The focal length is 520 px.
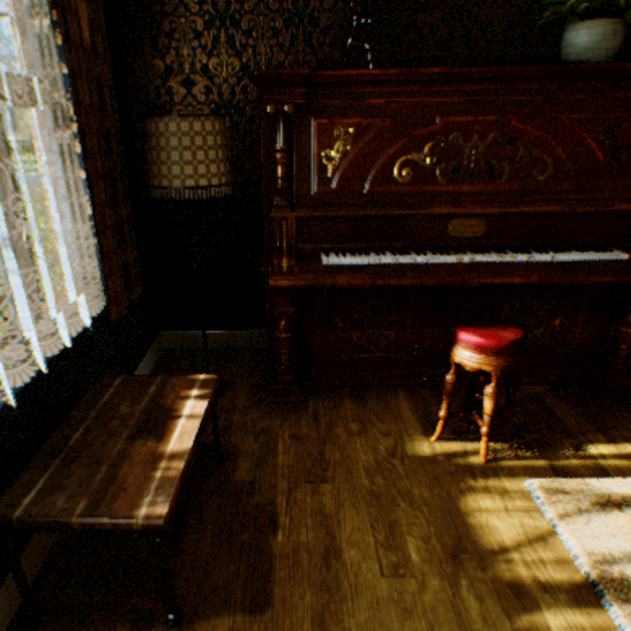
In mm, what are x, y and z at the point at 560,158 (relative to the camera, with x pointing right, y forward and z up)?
(1471, 3442, 919)

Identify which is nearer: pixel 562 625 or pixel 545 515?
pixel 562 625

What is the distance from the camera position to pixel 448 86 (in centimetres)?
333

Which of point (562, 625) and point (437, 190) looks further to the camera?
point (437, 190)

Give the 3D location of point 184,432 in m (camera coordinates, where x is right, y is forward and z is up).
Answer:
(-0.59, 2.21, -0.52)

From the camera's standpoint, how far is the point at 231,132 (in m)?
4.08

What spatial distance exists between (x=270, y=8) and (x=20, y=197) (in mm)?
2127

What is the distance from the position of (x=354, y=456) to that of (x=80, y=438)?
5.11 ft

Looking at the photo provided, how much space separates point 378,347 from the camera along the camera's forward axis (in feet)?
12.6

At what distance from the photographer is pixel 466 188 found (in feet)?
11.3

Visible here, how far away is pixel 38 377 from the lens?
226 cm

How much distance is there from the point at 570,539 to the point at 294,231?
2.30m

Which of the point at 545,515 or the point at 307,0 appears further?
the point at 307,0

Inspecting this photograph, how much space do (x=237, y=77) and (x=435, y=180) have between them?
166cm

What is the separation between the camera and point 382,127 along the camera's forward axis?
11.0 ft

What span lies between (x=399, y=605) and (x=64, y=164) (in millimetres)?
2957

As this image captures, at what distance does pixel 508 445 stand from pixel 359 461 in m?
0.94

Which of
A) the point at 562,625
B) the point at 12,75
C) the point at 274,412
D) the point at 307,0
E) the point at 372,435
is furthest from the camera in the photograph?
the point at 307,0

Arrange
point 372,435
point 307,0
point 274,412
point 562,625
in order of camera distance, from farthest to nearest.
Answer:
point 307,0 > point 274,412 > point 372,435 > point 562,625

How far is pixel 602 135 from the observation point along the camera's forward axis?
3.43m

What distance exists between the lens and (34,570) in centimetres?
206

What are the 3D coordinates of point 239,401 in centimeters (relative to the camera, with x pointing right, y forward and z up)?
(-56, 365, -63)

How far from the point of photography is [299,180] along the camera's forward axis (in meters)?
3.37
